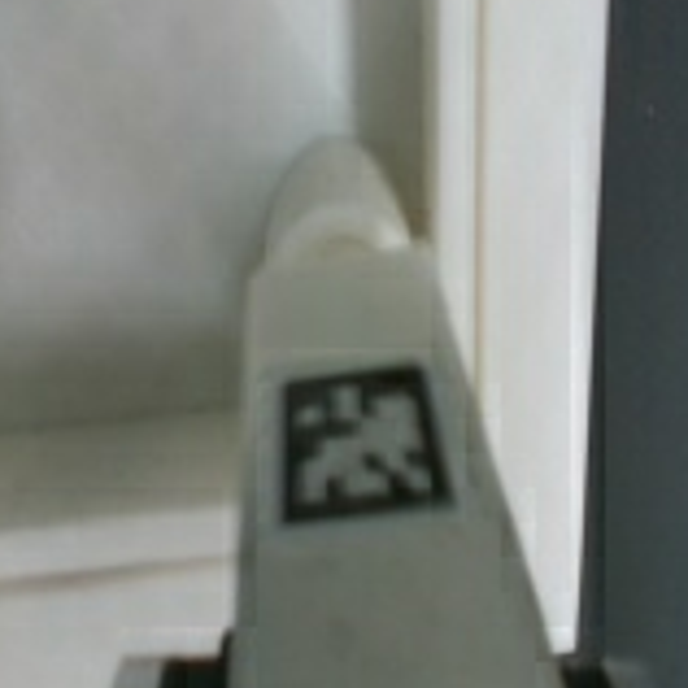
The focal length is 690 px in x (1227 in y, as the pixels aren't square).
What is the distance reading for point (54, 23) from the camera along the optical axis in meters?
0.142

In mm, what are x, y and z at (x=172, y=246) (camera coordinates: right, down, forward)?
(-39, -12, 154)

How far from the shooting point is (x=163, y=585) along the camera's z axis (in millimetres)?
145

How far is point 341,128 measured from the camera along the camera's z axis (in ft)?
0.488

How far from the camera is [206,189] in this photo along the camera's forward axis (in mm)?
152

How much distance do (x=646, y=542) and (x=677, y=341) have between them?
31 mm

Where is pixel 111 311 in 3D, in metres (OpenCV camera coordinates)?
(-0.054, -0.004, 0.158)

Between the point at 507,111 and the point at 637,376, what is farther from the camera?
the point at 637,376

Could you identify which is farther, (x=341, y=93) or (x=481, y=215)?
(x=341, y=93)

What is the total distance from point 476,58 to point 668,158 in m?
0.060

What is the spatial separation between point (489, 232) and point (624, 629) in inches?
3.59

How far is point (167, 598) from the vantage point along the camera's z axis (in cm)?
14.6

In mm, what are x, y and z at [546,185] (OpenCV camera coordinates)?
(37, -16, 125)

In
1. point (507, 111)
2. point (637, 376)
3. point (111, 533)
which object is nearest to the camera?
point (507, 111)

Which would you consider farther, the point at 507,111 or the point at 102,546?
the point at 102,546

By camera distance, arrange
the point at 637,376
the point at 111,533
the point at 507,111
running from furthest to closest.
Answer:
the point at 637,376 → the point at 111,533 → the point at 507,111

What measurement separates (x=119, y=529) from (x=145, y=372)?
1.02 inches

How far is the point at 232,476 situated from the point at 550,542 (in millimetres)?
68

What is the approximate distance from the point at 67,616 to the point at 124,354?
3.5cm

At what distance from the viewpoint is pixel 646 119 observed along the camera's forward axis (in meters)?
0.152

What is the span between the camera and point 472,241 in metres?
0.127

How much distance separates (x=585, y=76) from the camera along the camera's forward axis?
0.395 feet

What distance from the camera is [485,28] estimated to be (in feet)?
0.388
